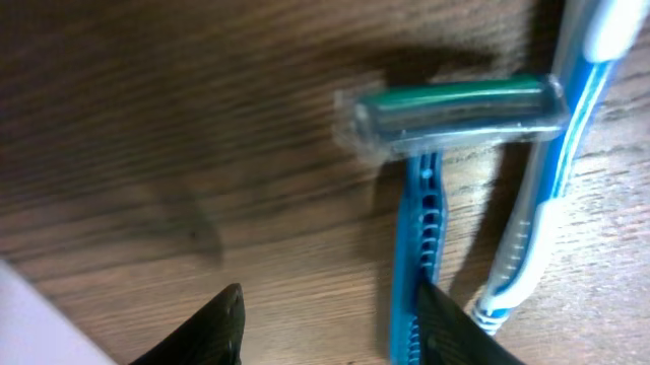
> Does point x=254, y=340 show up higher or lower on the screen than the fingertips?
lower
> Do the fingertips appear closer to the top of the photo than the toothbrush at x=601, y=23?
no
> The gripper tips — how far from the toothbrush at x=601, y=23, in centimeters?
approx. 9.0 centimetres
